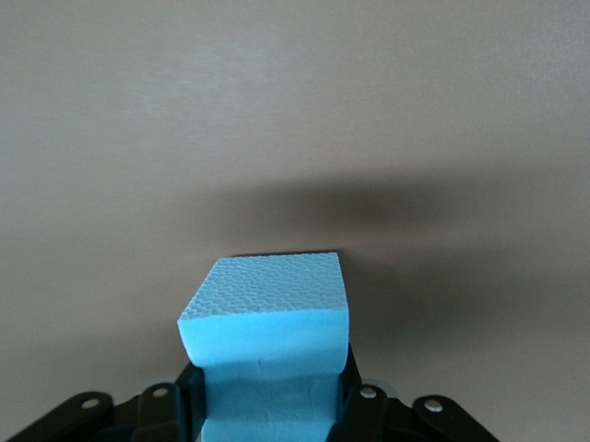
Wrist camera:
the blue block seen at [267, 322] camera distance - 5 inches
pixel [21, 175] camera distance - 6 inches
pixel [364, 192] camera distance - 7 inches
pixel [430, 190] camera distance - 7 inches
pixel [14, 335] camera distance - 7 inches
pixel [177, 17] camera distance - 6 inches
